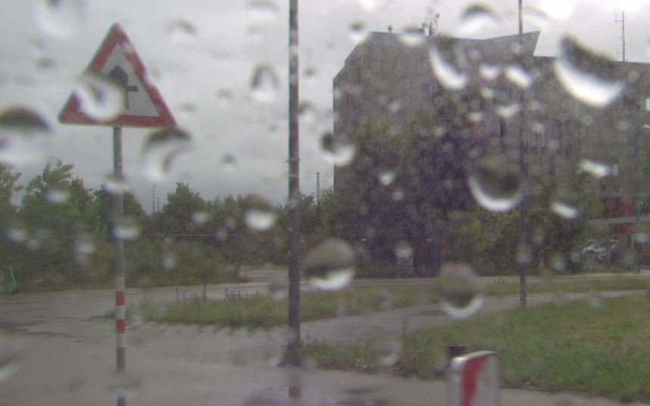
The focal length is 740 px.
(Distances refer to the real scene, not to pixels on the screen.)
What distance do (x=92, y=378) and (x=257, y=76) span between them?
434cm

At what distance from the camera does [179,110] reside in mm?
5991

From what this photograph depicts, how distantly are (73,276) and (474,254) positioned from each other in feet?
62.0

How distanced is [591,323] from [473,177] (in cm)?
1039

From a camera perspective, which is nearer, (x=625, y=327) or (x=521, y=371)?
(x=521, y=371)

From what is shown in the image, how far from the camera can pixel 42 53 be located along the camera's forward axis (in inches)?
222

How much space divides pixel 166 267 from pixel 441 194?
13761 millimetres

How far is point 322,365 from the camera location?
8.55 m

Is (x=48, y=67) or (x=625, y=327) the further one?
(x=625, y=327)

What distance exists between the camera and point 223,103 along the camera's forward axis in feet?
19.1

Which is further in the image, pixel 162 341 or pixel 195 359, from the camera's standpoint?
pixel 162 341

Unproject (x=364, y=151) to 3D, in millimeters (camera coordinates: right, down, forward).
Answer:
(2234, -2726, 41188)

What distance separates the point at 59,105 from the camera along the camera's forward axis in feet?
18.7

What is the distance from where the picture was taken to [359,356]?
8846mm

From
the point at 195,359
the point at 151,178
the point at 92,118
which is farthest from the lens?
the point at 195,359

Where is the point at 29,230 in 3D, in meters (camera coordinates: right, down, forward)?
(-11.44, 1.06, 30.05)

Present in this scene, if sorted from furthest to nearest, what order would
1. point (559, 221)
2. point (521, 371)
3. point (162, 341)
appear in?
1. point (559, 221)
2. point (162, 341)
3. point (521, 371)

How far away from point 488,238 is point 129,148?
1569 inches

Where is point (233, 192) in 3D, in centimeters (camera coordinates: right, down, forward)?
(-70, -7, 584)

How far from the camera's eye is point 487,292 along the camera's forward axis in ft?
71.5

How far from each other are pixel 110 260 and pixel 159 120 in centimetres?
2854

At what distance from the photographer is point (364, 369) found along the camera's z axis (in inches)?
323

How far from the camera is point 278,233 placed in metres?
69.3
